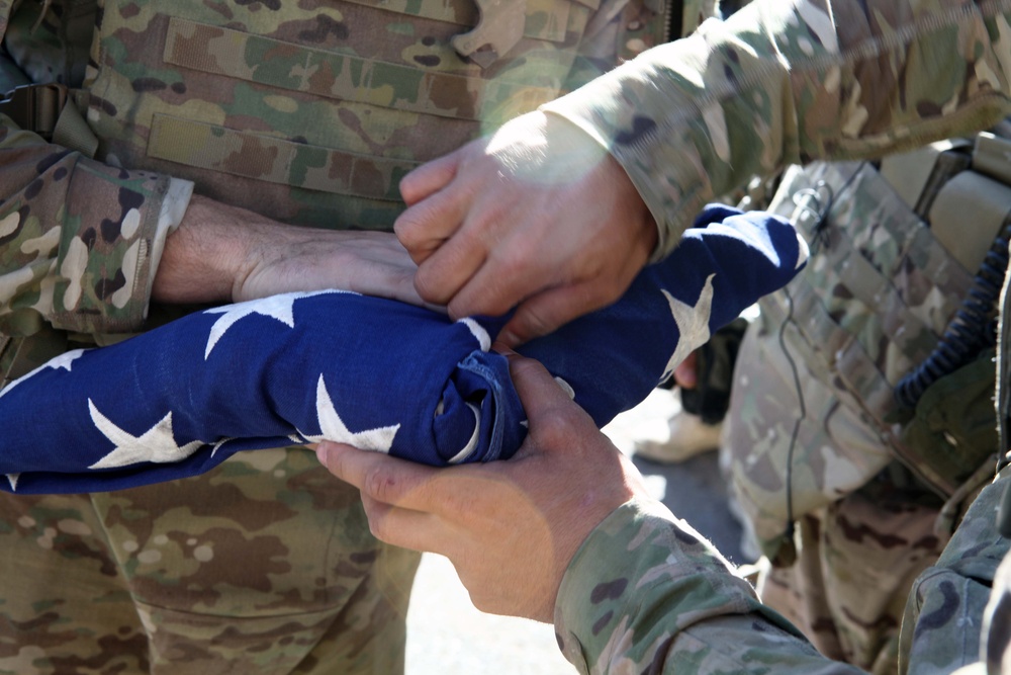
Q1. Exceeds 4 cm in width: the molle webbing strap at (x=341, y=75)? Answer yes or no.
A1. no

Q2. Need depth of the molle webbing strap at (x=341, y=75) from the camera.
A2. 93.8 cm

